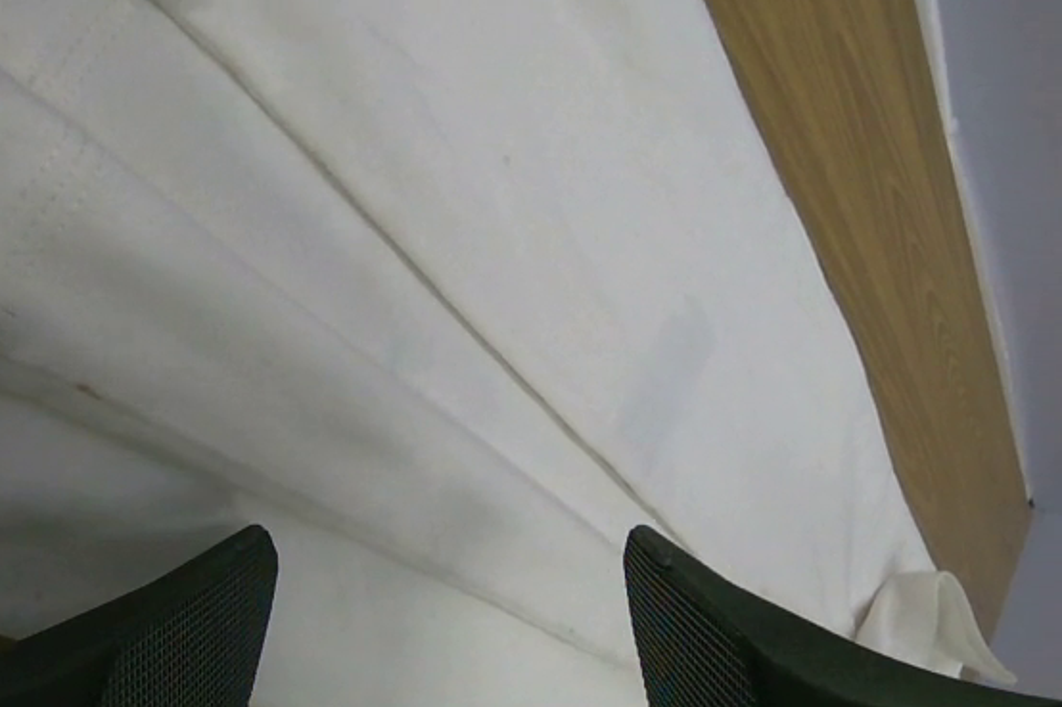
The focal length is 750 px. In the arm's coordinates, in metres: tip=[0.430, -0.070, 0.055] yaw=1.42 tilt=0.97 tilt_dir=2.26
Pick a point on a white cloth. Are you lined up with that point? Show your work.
White cloth: pixel (161, 299)
Going straight down, the gripper lands at: (343, 510)
Gap right in the image ≈ -0.038 m
Gap up in the image ≈ 0.049 m
Image right, in the arm's axes = (cos(yaw), sin(yaw)) = (cos(1.42), sin(1.42)) = (0.150, 0.989)
Image up, in the arm's axes = (-sin(yaw), cos(yaw)) = (-0.989, 0.150)
Move = gap right · image right + gap up · image up = -0.038 · (0.150, 0.989) + 0.049 · (-0.989, 0.150) = (-0.054, -0.030) m
Goal = tip + move = (0.430, -0.070) + (-0.054, -0.030) = (0.376, -0.100) m
Length of the move = √((-0.054)² + (-0.030)²) = 0.062 m
Lined up (within 0.02 m)? 0.062 ≥ 0.02, so no
